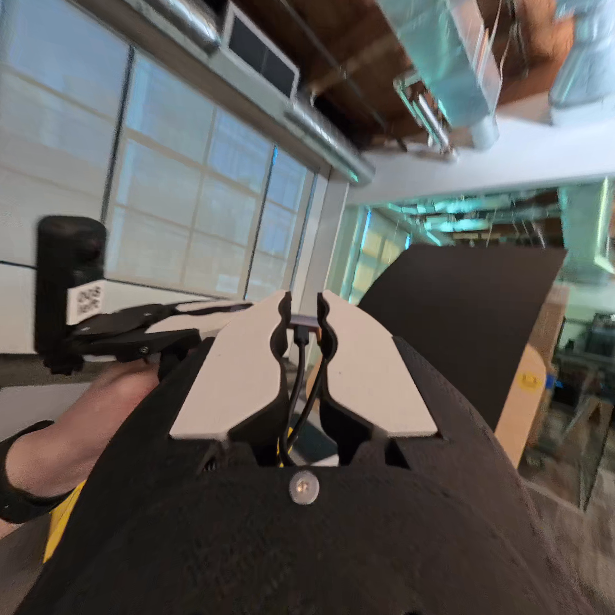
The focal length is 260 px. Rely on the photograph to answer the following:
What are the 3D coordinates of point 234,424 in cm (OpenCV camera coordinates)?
(-1.8, 3.0, 6.6)

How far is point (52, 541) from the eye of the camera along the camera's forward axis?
0.827ft

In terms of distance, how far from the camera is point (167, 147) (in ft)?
8.391

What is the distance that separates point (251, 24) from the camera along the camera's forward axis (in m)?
1.950

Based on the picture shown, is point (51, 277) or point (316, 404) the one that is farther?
point (316, 404)

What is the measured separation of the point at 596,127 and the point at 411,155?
1.528 m

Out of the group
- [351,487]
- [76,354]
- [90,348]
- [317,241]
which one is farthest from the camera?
[317,241]

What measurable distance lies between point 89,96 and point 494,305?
3228 mm

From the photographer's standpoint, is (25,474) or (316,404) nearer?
(25,474)

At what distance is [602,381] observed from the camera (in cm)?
390.6

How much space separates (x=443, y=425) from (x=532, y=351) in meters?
0.384

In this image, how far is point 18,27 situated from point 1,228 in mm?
1427

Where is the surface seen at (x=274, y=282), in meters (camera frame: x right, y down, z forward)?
(-0.470, -0.351, 3.694)

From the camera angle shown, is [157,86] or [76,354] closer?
[76,354]

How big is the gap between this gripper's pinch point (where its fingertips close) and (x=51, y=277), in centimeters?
18.4

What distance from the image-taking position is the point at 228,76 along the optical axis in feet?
7.019

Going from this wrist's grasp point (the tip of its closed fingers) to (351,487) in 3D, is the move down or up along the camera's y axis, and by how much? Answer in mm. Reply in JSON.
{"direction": "down", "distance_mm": 42}

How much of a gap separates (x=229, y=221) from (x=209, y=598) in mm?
3387

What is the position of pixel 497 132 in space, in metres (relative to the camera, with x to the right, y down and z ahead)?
(1.732, -1.597, 2.350)

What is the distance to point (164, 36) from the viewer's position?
2208 millimetres

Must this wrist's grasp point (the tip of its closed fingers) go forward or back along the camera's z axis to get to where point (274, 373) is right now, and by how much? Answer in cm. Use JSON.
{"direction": "back", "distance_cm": 6.5}

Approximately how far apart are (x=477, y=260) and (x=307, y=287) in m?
3.410

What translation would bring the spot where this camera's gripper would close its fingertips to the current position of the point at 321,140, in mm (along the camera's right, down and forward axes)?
(153, -1815, 2664)

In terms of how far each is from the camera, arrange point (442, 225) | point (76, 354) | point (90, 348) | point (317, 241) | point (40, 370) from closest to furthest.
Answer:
point (90, 348) < point (76, 354) < point (40, 370) < point (317, 241) < point (442, 225)

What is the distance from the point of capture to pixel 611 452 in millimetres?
3171

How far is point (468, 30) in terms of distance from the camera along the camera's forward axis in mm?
1586

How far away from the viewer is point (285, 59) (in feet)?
7.167
